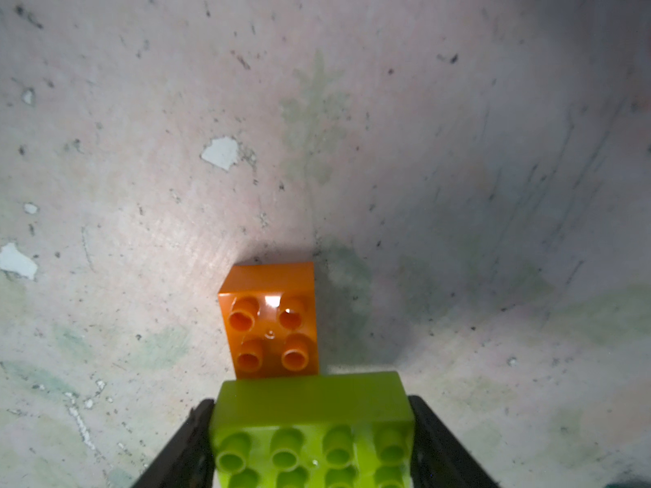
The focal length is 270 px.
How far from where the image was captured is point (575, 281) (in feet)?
0.384

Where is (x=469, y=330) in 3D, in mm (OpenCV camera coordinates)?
(61, 35, 123)

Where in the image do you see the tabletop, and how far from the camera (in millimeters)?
(79, 190), 93 millimeters

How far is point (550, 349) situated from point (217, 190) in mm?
155

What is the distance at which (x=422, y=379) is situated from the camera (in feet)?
0.433

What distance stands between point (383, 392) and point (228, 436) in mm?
47

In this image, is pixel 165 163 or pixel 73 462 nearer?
pixel 165 163

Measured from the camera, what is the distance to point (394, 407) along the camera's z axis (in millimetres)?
81

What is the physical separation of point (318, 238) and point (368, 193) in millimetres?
23

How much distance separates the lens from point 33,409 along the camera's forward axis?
0.418 ft

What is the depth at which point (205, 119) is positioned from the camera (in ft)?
0.288

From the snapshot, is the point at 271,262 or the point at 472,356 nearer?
the point at 271,262

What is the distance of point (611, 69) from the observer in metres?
0.091

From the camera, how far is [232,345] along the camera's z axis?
3.32 inches

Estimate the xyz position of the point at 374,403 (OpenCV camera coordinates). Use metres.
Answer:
(0.014, 0.044, 0.082)

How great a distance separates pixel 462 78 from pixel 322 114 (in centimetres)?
4.4

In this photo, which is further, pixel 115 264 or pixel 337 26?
pixel 115 264

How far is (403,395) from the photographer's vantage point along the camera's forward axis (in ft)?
0.278

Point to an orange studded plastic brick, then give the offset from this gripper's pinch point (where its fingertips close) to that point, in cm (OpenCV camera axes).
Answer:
(269, 325), offset (-1.1, -2.9, -0.9)
